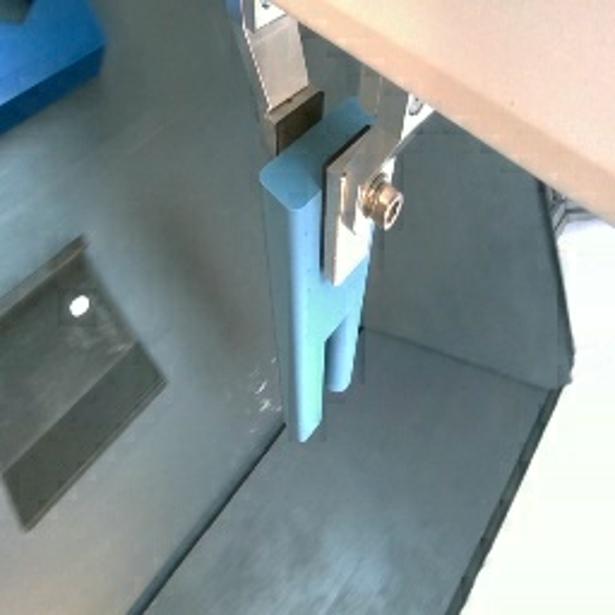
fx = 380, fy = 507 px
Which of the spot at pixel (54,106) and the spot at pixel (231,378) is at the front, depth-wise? the spot at pixel (54,106)
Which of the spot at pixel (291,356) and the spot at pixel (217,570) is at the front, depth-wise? the spot at pixel (291,356)
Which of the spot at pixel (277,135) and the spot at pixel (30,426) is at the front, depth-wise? the spot at pixel (277,135)
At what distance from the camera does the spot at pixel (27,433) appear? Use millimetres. approximately 278 mm
